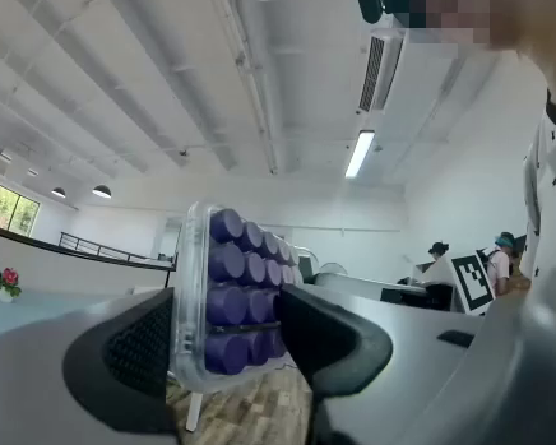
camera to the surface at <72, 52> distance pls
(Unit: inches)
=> Around 42.8 inches.
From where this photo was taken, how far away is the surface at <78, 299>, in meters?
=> Roughly 0.699 meters from the viewpoint.
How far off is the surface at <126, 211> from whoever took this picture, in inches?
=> It's roughly 179.7 inches from the lens.
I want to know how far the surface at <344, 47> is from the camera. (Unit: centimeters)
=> Roughly 171.1 centimeters.
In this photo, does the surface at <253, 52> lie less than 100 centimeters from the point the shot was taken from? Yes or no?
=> no
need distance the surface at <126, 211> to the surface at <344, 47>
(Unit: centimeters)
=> About 626.7 centimeters.
